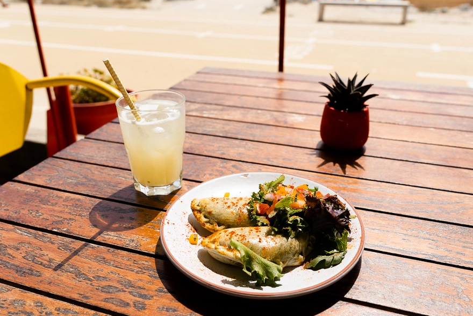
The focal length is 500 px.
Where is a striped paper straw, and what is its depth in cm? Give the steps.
Position in the image: (122, 89)
Endpoints: (104, 58), (140, 120)
Span in the image = √((140 - 104)² + (120 - 58)²) = 72 px
Actual span ≈ 8.5 cm
Depth = focal length × actual span / span in the image = 500 × 8.5 / 72 = 59.0 cm
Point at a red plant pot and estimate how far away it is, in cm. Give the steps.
Position in the image: (345, 128)
Endpoints: (321, 127), (369, 129)
Span in the image = √((369 - 321)² + (129 - 127)²) = 48 px
Actual span ≈ 7.3 cm
Depth = focal length × actual span / span in the image = 500 × 7.3 / 48 = 76.0 cm
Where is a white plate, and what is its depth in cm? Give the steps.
Position in the image: (231, 273)
Endpoints: (160, 229), (355, 262)
Span in the image = √((355 - 160)² + (262 - 229)²) = 198 px
Actual span ≈ 19.6 cm
Depth = focal length × actual span / span in the image = 500 × 19.6 / 198 = 49.5 cm
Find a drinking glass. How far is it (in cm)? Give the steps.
Position in the image: (153, 139)
Endpoints: (150, 90), (158, 194)
Span in the image = √((158 - 150)² + (194 - 90)²) = 104 px
Actual span ≈ 13.1 cm
Depth = focal length × actual span / span in the image = 500 × 13.1 / 104 = 63.0 cm
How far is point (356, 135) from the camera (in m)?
0.75
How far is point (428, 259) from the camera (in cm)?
53.3
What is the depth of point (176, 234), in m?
0.52
